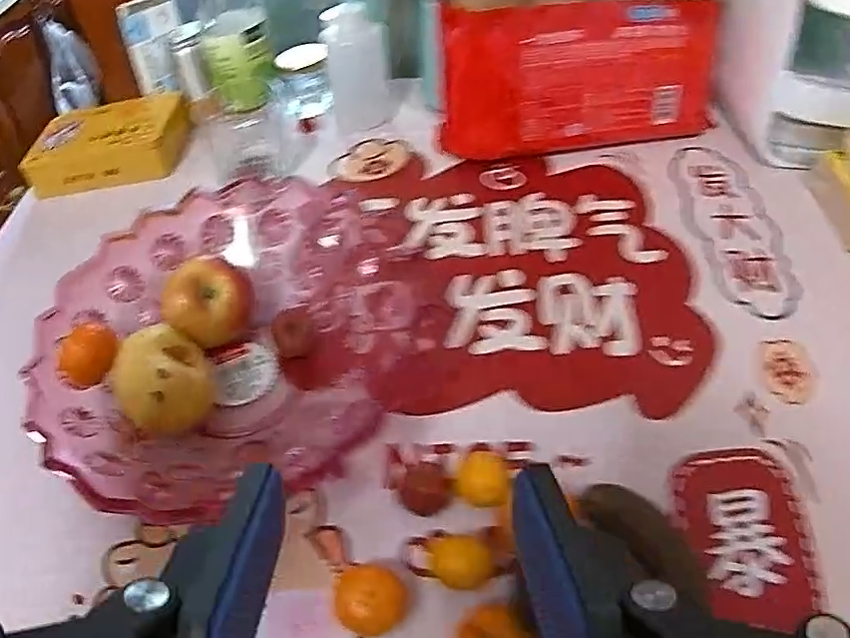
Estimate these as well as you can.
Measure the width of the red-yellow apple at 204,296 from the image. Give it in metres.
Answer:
0.064 m.
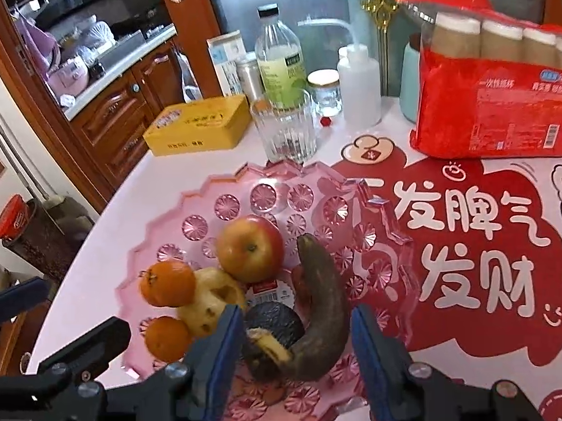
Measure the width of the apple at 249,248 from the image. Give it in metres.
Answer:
0.064 m.
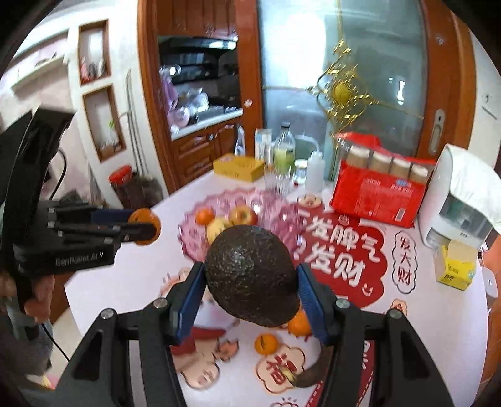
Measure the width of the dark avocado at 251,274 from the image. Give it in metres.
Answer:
0.054 m.
